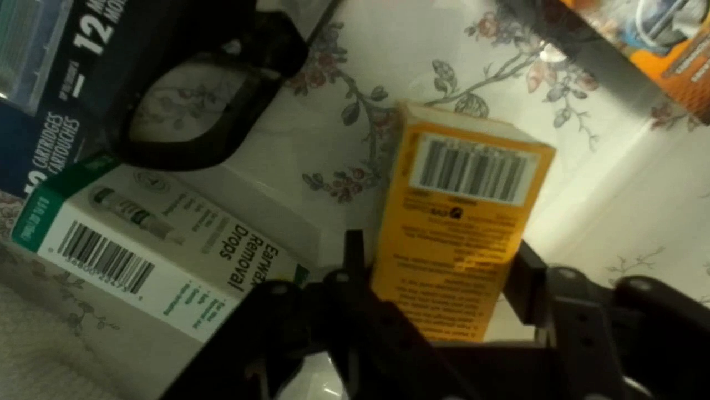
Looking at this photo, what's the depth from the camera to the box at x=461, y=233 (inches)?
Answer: roughly 5.4 inches
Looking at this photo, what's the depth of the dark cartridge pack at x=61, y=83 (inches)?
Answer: roughly 5.7 inches
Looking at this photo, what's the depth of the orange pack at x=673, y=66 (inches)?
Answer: roughly 5.4 inches
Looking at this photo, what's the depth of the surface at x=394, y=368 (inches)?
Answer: roughly 3.1 inches
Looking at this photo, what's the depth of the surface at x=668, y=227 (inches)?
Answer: roughly 7.3 inches
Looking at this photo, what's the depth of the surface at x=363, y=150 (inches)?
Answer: roughly 6.8 inches
